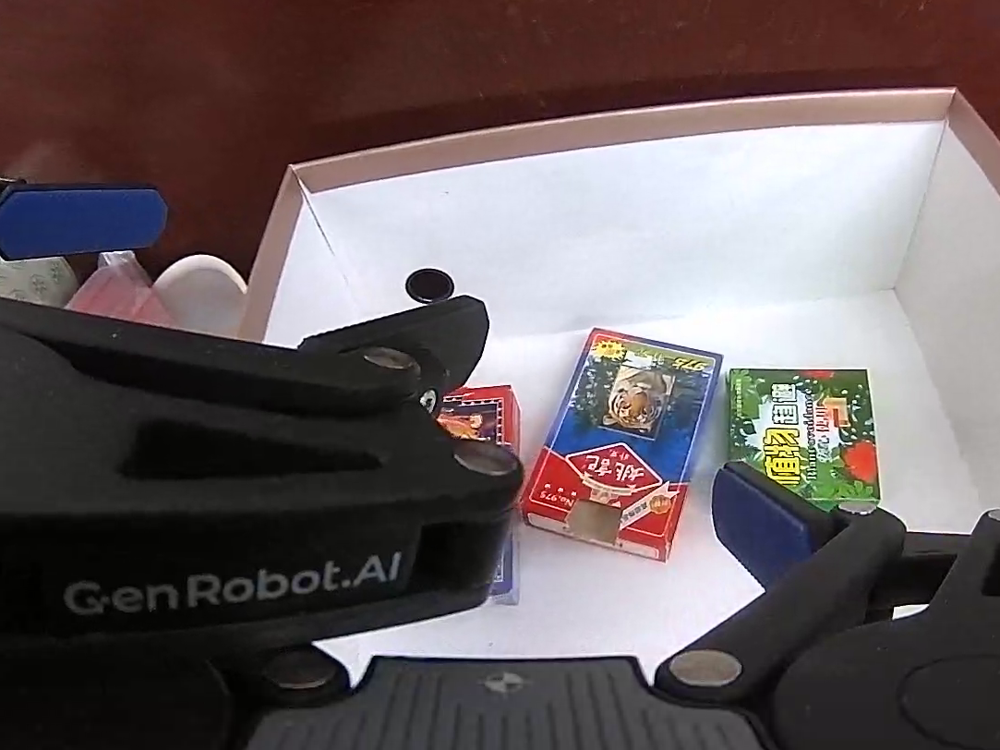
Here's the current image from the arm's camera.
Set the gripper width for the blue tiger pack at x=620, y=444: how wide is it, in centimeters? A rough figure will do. That'd be about 6 centimeters.
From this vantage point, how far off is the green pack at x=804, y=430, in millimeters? Its depth is about 247 millimeters.
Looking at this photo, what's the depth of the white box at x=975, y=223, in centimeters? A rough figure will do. Looks like 22 centimeters.
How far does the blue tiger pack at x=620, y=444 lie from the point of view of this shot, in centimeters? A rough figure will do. Its depth is about 26 centimeters.
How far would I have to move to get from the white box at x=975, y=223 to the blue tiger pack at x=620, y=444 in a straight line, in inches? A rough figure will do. approx 6 inches
